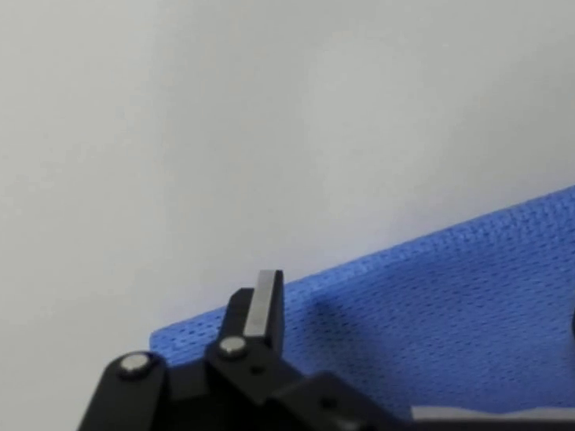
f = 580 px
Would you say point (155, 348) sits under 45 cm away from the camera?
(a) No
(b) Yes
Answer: b
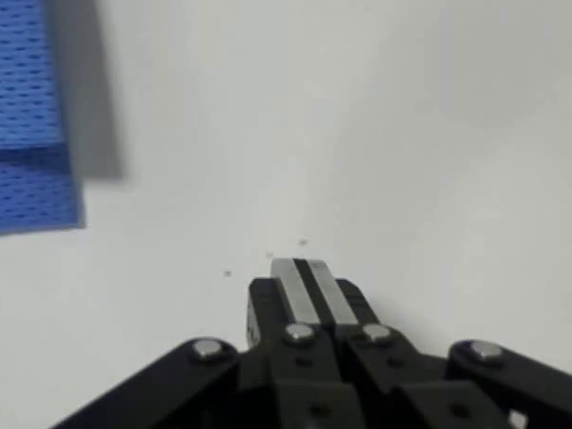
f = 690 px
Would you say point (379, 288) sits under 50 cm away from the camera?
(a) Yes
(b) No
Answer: a
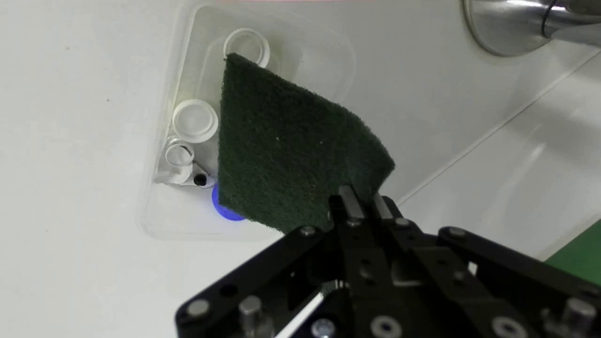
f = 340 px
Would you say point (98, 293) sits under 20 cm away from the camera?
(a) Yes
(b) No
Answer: b
